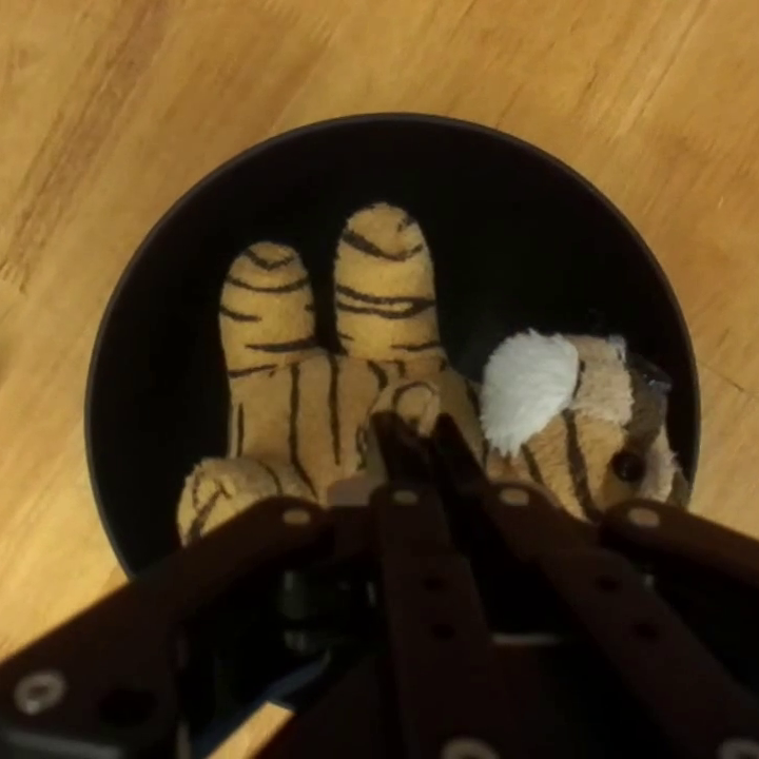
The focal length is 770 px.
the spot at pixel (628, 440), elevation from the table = 11.7 cm.
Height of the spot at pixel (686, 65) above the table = 0.0 cm.
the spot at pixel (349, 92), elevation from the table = 0.0 cm.
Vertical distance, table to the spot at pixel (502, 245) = 4.7 cm.
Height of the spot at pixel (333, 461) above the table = 10.2 cm.
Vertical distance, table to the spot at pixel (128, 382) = 5.8 cm.
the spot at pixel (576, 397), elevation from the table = 11.4 cm.
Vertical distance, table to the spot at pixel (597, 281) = 5.8 cm.
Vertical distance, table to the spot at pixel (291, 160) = 6.4 cm.
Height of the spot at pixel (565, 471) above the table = 12.0 cm.
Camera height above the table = 27.7 cm.
